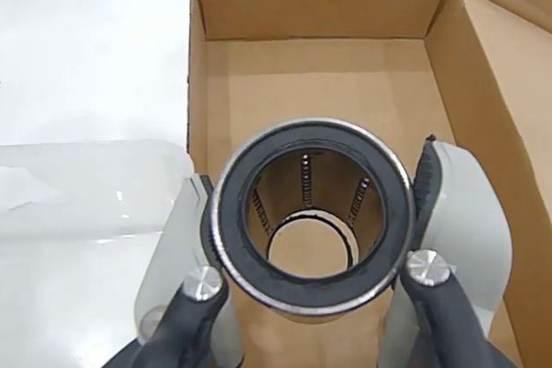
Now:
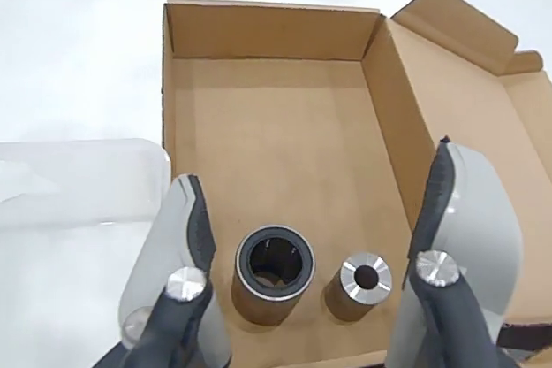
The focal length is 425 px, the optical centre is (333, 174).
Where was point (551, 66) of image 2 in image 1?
out of view
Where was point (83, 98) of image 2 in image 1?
[109, 86]
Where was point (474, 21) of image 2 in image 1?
out of view
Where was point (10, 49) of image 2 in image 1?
[33, 32]
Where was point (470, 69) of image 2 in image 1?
out of view
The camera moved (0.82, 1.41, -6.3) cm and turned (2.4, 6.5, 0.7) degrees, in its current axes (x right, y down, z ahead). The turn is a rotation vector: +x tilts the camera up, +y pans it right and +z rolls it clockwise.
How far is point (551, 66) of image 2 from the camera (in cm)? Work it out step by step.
Match in image 1: out of view, so can't triangulate
Depth ≈ 164.4 cm
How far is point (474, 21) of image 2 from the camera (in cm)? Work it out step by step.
Match in image 1: out of view, so can't triangulate
Depth ≈ 47.1 cm
